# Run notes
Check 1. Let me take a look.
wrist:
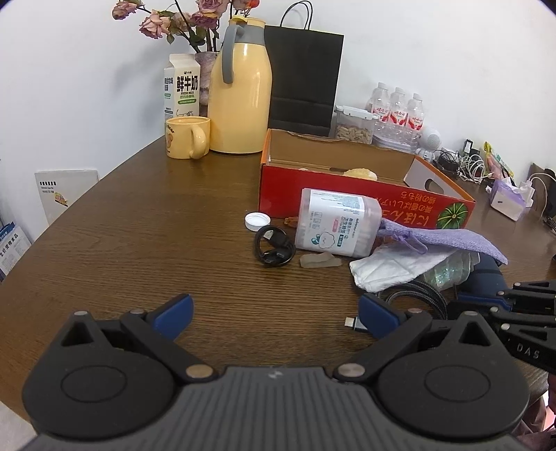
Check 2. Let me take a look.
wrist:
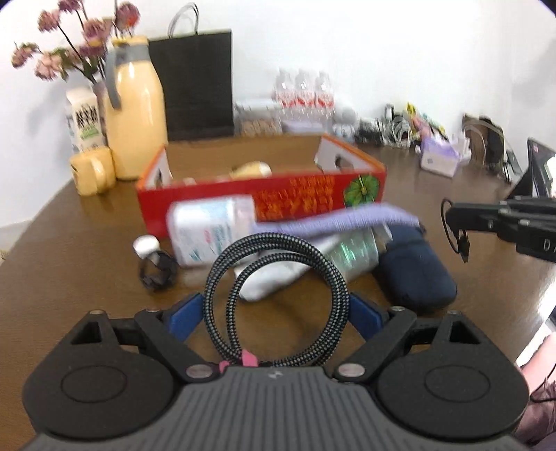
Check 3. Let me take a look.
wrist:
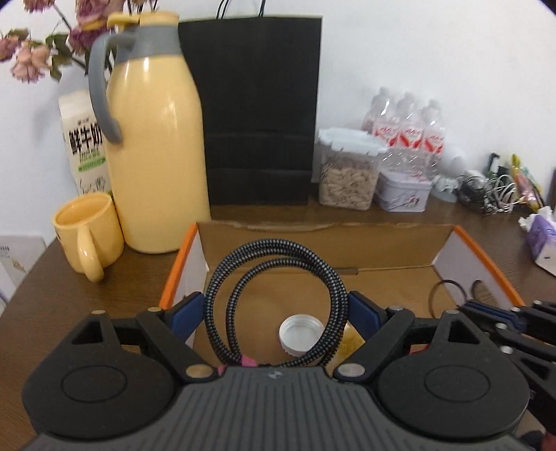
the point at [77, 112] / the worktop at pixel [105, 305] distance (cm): 29.8
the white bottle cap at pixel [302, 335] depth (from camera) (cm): 21.7
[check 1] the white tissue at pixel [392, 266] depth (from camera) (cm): 23.3
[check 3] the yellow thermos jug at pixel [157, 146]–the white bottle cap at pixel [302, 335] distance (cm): 25.2
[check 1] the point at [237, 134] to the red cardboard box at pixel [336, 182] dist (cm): 31.0
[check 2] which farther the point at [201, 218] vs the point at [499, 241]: point at [499, 241]
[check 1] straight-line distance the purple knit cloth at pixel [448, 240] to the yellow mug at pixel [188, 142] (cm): 47.3
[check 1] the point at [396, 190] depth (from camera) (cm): 30.6
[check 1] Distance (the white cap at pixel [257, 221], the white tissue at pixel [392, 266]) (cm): 16.3
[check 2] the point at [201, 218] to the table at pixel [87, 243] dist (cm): 20.8
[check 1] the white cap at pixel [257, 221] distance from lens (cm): 31.1
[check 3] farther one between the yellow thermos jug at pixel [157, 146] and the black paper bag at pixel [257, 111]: black paper bag
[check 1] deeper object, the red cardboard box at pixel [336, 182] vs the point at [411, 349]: red cardboard box at pixel [336, 182]
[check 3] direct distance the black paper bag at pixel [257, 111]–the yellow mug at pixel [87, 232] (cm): 30.4
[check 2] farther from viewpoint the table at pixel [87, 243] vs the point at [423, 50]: point at [423, 50]
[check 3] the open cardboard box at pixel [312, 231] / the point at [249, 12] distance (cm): 43.6
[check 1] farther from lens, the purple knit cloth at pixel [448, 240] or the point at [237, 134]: point at [237, 134]
